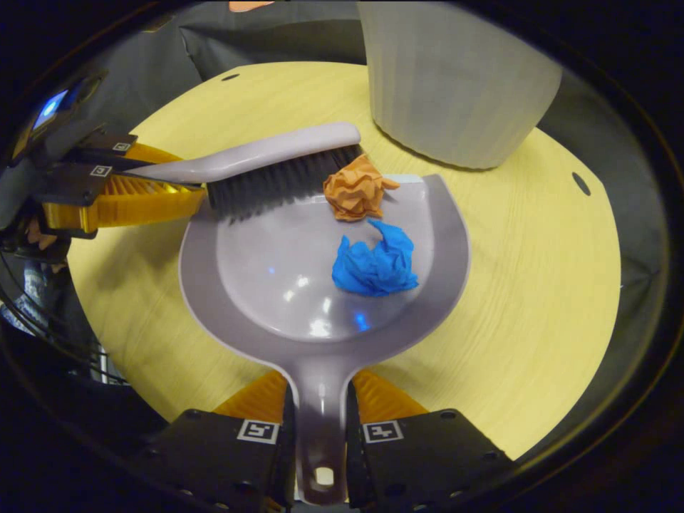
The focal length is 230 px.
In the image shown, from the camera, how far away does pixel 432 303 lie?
147 mm

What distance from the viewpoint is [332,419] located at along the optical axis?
9.2 centimetres

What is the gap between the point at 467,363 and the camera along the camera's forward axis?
0.152 m

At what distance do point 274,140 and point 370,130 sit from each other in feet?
0.541

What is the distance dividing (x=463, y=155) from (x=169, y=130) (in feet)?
1.725

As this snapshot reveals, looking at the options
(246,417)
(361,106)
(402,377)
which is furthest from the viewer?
(361,106)

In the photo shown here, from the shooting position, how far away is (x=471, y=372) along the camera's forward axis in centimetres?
14.8

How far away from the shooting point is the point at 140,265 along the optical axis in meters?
0.207

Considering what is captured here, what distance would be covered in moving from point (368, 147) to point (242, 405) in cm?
28.6

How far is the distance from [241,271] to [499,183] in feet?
0.967

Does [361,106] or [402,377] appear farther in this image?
[361,106]

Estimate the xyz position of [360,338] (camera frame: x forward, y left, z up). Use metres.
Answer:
(0.151, -0.014, -0.063)

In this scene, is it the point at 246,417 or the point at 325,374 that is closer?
the point at 246,417

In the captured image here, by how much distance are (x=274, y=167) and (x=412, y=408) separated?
210 mm

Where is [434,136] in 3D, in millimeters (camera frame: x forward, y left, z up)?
(198, -97, 140)

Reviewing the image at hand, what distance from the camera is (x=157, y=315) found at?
7.18 inches

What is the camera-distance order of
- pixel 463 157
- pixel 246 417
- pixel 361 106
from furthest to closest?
1. pixel 361 106
2. pixel 463 157
3. pixel 246 417

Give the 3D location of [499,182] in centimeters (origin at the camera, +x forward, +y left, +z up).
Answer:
(22.1, -18.9, 10.5)

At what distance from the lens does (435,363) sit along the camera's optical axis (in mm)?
156

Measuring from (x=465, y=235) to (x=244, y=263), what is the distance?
0.168 metres

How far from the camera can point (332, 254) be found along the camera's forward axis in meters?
0.180

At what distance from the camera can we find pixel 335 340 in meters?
0.153

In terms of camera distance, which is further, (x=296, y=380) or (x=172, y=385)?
(x=172, y=385)
